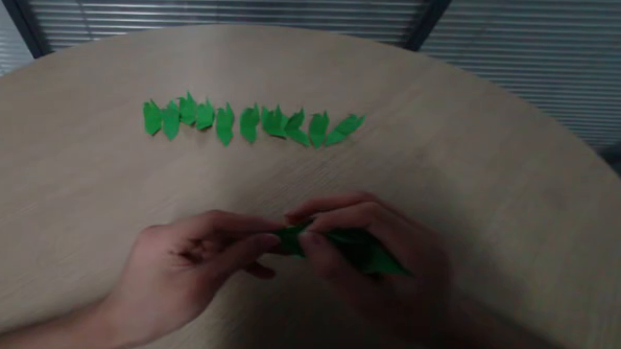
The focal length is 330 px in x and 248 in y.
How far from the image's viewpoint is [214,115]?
1.384ft

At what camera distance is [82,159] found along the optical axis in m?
0.330

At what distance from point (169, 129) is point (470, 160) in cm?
38.2

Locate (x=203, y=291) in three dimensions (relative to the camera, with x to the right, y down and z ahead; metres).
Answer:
(-0.063, 0.094, 0.189)

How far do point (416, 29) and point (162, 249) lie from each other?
112.4cm

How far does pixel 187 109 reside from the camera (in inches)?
16.30

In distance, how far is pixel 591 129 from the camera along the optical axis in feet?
5.479

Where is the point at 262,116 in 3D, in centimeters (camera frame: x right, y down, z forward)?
(-6.3, -10.3, 44.2)

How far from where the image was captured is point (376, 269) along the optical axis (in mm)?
218

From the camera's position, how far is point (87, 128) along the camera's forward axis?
0.367 m

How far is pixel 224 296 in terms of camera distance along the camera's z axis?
262mm

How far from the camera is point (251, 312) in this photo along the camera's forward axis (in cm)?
26.0

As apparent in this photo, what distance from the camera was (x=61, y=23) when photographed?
2.593 ft

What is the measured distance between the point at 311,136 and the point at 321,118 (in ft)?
0.113

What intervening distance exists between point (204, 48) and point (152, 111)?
307mm

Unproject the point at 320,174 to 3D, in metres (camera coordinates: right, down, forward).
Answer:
(0.009, -0.001, 0.404)

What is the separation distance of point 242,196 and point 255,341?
173mm
